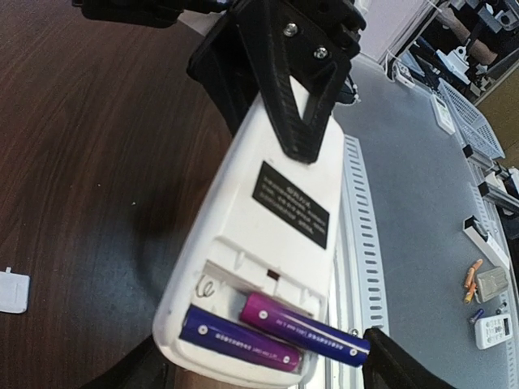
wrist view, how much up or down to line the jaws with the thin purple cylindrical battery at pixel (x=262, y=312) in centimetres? That's 2.9 centimetres up, gripper frame.
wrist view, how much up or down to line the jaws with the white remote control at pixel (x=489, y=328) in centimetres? That's 21.5 centimetres down, gripper frame.
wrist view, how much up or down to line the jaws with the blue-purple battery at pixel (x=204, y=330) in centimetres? That's 3.2 centimetres up, gripper frame.
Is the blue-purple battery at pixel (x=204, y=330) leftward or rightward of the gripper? I'm going with left.
